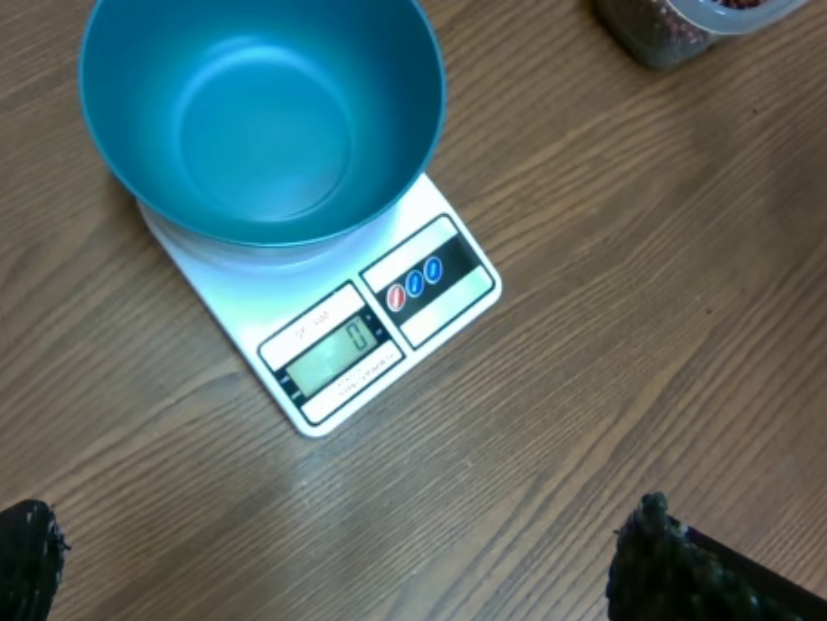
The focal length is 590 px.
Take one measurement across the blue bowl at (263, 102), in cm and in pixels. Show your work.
Physical span: about 15.8 cm
Edges: (87, 123), (442, 123)
Span in the image = 442 - 87 = 355 px
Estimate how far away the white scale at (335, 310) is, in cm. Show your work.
Physical span: about 15.0 cm
Edges: (223, 329), (428, 179)
Span in the image = sqrt((428 - 223)^2 + (329 - 179)^2) = 254 px
Depth = focal length * physical span / span in the image = 590 * 15.0 / 254 = 34.8 cm
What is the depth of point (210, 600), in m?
0.31
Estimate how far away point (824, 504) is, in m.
0.37
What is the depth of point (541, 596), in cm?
33.7
